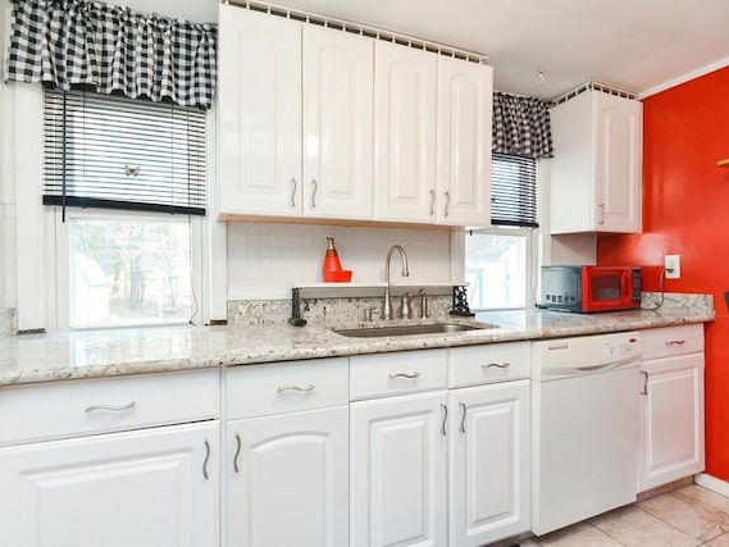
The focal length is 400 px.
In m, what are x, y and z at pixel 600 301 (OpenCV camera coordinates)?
(1.32, 0.16, 2.24)

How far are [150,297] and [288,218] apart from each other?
0.74m

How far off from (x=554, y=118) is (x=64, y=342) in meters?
2.77

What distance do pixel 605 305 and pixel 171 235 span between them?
7.54 ft

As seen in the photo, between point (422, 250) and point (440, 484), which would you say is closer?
point (440, 484)

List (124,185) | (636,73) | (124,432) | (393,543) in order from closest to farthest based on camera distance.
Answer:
(124,432)
(393,543)
(124,185)
(636,73)

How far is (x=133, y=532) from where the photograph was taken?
1128 mm

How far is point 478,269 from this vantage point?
8.15 feet

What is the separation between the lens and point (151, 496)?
3.75 ft

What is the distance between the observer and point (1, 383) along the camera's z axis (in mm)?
990

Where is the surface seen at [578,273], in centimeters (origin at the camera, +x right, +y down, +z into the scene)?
(118, 0, 221)

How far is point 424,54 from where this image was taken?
184 centimetres

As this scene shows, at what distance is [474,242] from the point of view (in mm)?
2466

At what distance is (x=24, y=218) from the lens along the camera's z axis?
157 cm

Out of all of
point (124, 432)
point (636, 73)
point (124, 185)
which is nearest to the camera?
point (124, 432)

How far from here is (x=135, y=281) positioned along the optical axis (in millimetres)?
1789

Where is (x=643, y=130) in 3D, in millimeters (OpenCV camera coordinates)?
(1712, -879, 2453)

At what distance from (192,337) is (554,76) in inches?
90.4

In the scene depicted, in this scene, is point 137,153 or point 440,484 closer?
point 440,484

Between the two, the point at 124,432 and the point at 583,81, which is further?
the point at 583,81

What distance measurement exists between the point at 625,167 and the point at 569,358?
1382 millimetres

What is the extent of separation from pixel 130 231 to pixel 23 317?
50 centimetres

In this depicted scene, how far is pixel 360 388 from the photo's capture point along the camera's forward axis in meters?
1.37
